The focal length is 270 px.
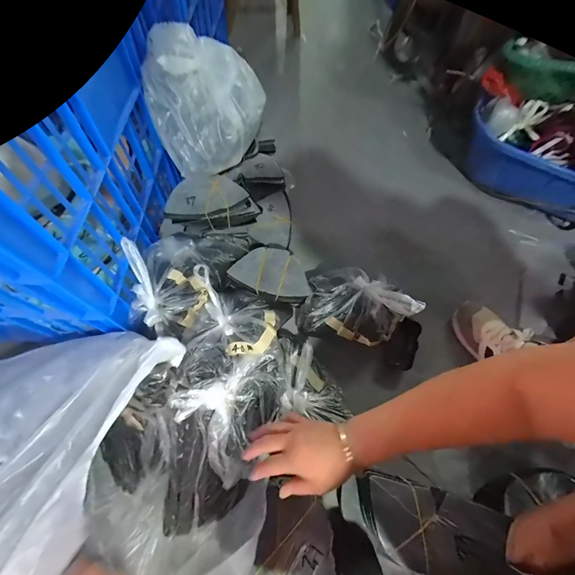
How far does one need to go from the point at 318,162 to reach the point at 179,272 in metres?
0.556

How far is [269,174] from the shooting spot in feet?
2.200

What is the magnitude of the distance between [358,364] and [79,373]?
46.4cm

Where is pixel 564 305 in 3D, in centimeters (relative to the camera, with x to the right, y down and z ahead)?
(62.5, 4.0, 61.4)

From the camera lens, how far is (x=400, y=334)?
55.9 centimetres

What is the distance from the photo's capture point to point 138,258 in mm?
436

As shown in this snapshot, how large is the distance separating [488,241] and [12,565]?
0.897 meters

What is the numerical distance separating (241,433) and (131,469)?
0.174 meters

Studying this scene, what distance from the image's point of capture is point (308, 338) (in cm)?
55.4

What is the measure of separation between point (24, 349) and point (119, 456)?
0.291m

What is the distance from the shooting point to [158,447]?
1.371 feet

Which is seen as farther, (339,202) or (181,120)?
(339,202)

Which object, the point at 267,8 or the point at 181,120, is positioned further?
the point at 267,8

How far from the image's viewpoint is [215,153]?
511 millimetres

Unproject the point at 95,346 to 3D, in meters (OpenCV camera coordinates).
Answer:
(-0.298, 0.092, 0.423)

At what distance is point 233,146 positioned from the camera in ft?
1.715

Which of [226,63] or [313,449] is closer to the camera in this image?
[313,449]

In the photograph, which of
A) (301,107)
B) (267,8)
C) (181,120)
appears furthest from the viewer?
(267,8)

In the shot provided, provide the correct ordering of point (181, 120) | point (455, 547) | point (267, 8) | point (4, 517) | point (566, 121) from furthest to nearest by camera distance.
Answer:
point (267, 8), point (566, 121), point (181, 120), point (455, 547), point (4, 517)

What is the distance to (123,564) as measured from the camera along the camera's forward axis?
1.281ft

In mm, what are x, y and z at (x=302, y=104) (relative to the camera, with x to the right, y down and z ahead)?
(56, -668, 994)

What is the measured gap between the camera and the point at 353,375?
0.546 m

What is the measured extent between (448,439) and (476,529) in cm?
19.8
